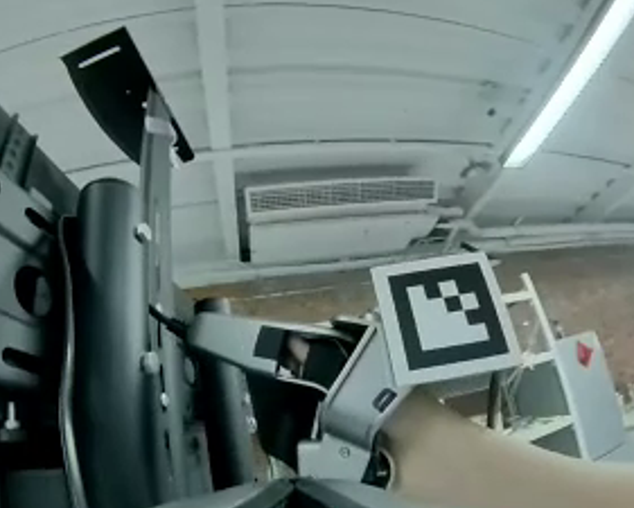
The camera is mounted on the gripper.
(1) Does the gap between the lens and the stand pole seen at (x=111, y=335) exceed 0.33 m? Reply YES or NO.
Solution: NO
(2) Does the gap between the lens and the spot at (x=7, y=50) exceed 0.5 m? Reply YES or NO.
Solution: YES
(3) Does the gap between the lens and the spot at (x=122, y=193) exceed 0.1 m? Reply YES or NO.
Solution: YES
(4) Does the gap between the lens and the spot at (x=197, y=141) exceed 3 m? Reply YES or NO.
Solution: NO
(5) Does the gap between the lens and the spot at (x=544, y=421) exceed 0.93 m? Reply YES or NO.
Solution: YES
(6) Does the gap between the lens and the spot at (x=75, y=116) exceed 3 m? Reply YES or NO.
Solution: NO
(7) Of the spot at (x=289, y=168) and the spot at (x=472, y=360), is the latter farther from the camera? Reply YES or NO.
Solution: NO
